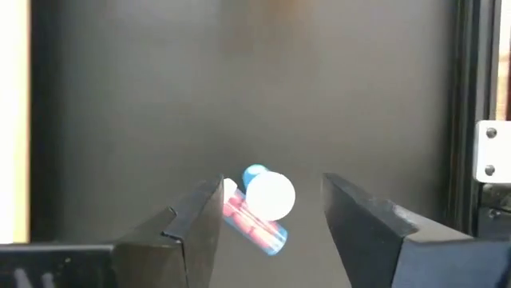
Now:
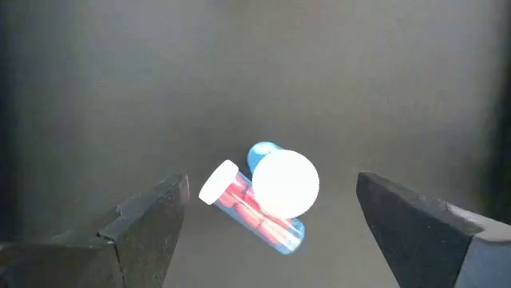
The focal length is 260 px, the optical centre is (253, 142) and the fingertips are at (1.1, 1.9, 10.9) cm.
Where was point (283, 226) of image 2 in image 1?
[271, 232]
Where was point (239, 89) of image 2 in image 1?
[237, 120]
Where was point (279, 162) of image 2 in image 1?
[267, 182]
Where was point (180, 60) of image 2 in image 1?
[190, 94]
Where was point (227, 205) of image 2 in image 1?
[226, 214]
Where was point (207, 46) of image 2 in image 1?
[212, 84]
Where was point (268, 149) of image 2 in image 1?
[259, 170]
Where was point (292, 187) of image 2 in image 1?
[276, 200]
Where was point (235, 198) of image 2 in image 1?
[232, 209]
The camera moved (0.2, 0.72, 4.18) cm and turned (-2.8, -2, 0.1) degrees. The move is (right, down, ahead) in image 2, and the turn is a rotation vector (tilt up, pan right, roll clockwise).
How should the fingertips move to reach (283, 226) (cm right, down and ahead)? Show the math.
Same point in image 1: (271, 232)
Lens distortion: small
Corrected for the turn = (271, 232) rotated by (2.8, 2, -0.1) degrees = (280, 218)
Disparity in y = 218 - 226 = -8 px, too small to triangulate
Depth ≈ 15.7 cm
Right of the camera = (x - centre x) × depth / focal length = (283 - 253) × 15.7 / 260 = 1.8 cm
Down from the camera = (y - centre y) × depth / focal length = (226 - 142) × 15.7 / 260 = 5.1 cm
Offset = (right, down, depth) - fingertips = (1.8, 5.1, 15.7) - (1.1, 1.9, 10.9) = (0.7, 3.2, 4.8) cm
Between the fingers? no
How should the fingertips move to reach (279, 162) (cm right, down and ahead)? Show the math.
Same point in image 1: (267, 182)
Lens distortion: small
Corrected for the turn = (267, 182) rotated by (2.8, 2, -0.1) degrees = (276, 169)
Disparity in y = 169 - 162 = 7 px, too small to triangulate
Depth ≈ 11.9 cm
Right of the camera = (x - centre x) × depth / focal length = (279 - 253) × 11.9 / 260 = 1.2 cm
Down from the camera = (y - centre y) × depth / focal length = (162 - 142) × 11.9 / 260 = 0.9 cm
Offset = (right, down, depth) - fingertips = (1.2, 0.9, 11.9) - (1.1, 1.9, 10.9) = (0.1, -1.0, 1.0) cm
Between the fingers? maybe
